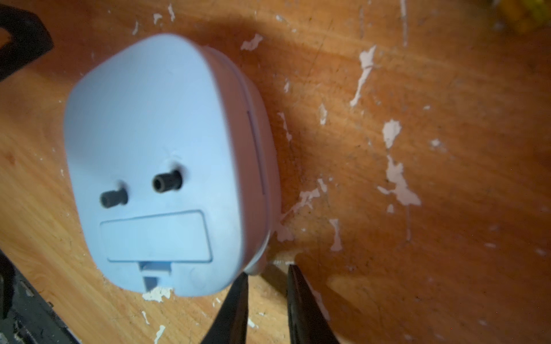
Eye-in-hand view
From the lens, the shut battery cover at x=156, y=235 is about 8 centimeters away.
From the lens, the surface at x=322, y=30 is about 8 centimeters away.
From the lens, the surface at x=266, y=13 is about 9 centimeters away.
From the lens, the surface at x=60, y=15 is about 14 centimeters away.
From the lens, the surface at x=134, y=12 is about 12 centimeters away.
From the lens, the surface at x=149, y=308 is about 14 centimeters away.
